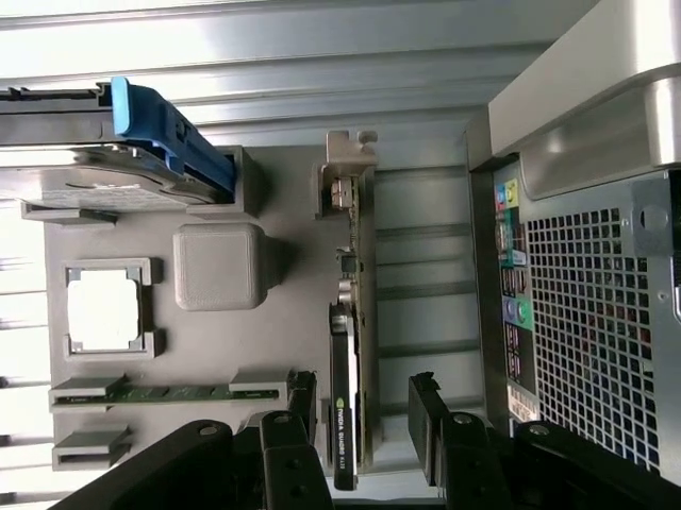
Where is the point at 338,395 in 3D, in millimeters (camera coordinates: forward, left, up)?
(204, 0, -66)

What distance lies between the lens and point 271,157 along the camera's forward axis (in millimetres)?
277

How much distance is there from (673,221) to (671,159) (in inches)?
0.76

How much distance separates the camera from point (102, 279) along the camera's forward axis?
260 mm

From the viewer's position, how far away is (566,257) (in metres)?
0.194

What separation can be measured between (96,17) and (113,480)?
12.30 inches

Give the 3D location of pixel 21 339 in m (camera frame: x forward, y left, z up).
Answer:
(0.283, 0.217, -0.054)

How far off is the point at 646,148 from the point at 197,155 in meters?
0.165

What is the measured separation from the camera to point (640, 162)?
0.140 meters

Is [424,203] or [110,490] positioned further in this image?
[424,203]

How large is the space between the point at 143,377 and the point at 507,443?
24.8cm

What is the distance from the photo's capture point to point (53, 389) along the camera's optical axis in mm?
252

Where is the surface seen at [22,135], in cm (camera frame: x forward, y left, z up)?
(12.6, 9.6, 3.8)

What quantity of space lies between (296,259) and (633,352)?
0.189 metres

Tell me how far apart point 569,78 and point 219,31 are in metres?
0.227

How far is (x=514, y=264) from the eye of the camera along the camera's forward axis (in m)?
0.246

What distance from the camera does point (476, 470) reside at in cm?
8.2

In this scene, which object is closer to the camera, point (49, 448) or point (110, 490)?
point (110, 490)

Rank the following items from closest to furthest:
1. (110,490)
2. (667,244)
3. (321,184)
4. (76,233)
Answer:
1. (110,490)
2. (667,244)
3. (321,184)
4. (76,233)

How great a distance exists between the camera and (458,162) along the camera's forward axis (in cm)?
28.3

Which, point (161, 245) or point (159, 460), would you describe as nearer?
point (159, 460)

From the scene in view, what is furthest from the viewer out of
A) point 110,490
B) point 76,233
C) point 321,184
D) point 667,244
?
point 76,233

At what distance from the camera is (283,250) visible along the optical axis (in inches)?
10.93
